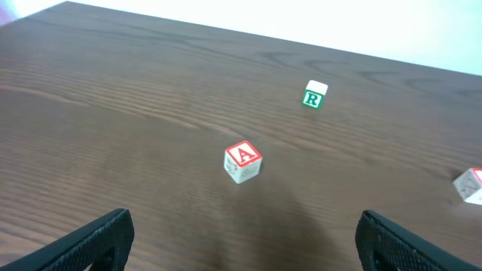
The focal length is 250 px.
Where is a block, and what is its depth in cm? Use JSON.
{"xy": [243, 157], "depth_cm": 26.2}
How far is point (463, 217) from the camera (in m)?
0.271
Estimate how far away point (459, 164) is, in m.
0.332
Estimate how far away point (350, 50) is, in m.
0.584
